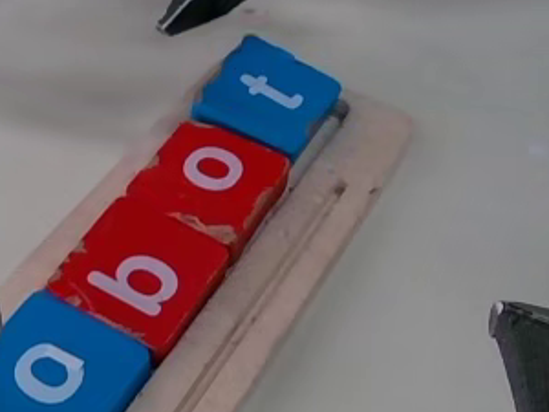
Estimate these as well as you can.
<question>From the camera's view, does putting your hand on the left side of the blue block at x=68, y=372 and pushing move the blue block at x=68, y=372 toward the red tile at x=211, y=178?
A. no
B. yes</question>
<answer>B</answer>
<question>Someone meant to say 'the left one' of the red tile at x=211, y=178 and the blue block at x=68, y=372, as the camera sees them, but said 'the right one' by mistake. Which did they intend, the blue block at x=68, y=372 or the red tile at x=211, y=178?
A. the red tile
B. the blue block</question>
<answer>B</answer>
